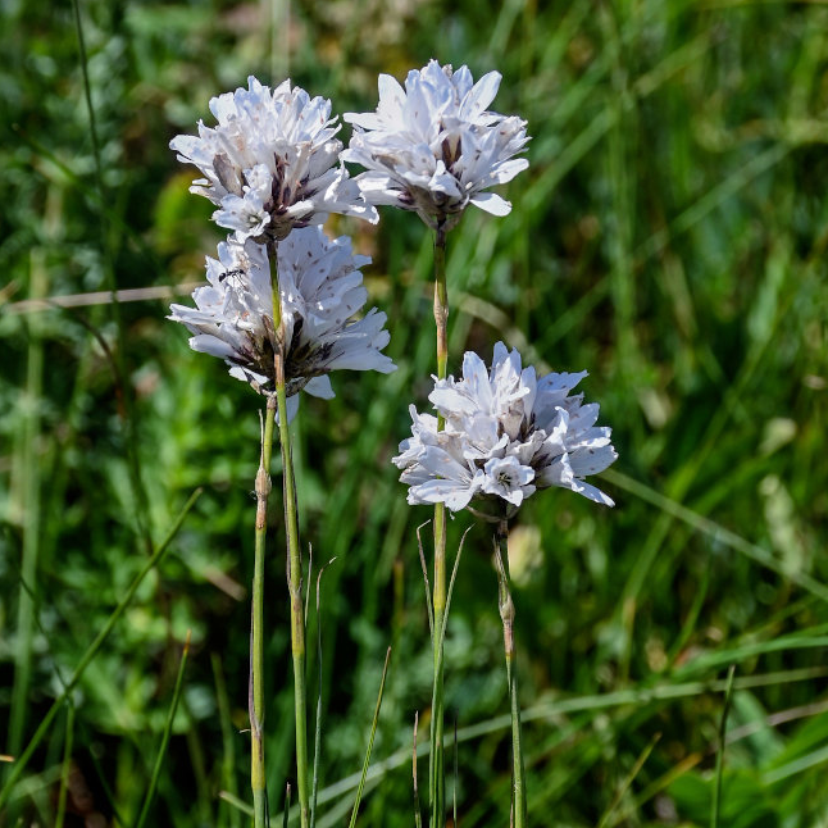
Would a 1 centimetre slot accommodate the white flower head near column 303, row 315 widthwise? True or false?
False
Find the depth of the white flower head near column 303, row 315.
Maybe 23.4 centimetres.
